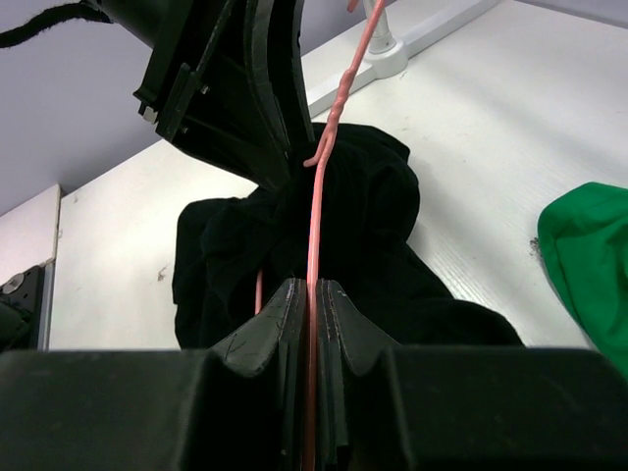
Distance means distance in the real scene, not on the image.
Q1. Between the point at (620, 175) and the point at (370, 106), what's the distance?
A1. ~27 centimeters.

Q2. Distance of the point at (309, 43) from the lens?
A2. ~65 centimeters.

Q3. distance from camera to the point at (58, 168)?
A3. ~61 centimeters.

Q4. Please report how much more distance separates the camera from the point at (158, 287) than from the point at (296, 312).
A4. ~30 centimeters.

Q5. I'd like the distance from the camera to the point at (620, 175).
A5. ~30 centimeters.

